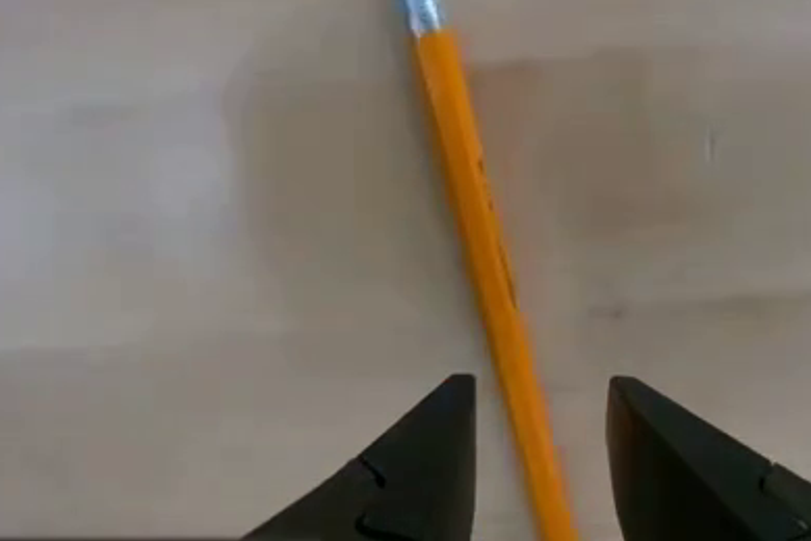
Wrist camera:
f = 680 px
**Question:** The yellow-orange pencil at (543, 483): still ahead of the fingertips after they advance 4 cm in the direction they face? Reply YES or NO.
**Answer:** NO

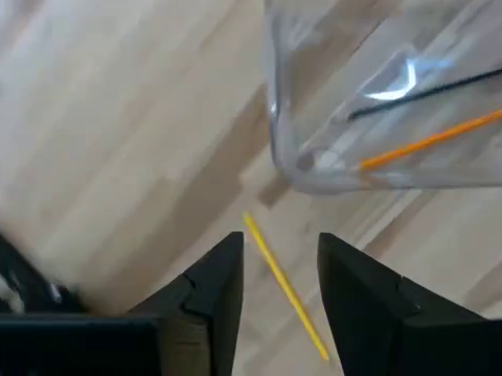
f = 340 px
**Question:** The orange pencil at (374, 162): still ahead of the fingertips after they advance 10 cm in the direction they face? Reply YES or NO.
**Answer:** YES

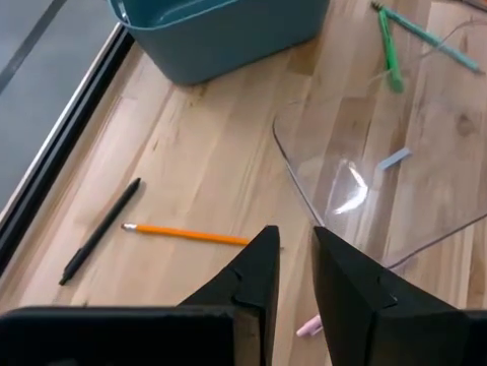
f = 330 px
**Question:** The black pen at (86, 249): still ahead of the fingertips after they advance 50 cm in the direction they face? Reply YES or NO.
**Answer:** NO

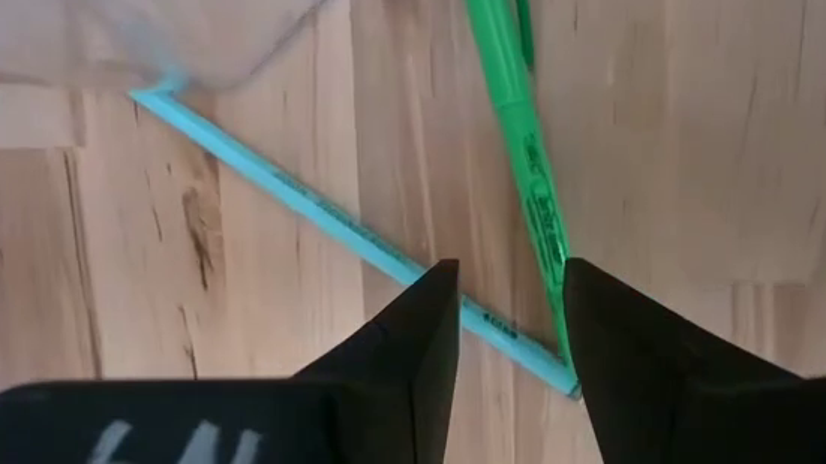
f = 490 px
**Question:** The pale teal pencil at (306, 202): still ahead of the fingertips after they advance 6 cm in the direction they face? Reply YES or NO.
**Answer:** NO

